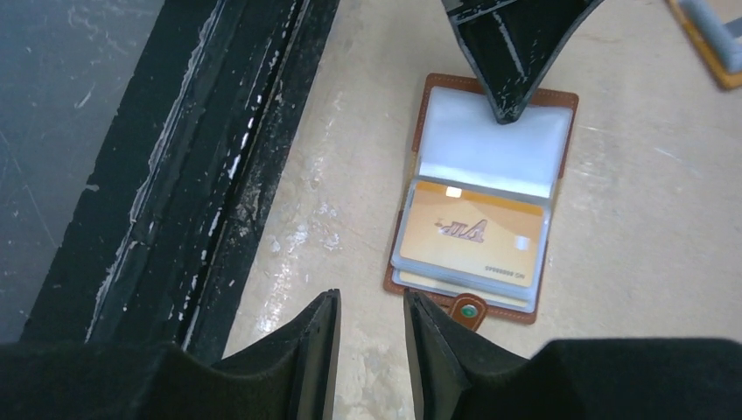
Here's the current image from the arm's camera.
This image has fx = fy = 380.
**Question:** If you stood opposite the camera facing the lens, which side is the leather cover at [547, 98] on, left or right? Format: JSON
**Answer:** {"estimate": "left"}

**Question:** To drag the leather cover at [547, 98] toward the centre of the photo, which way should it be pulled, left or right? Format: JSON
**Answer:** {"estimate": "left"}

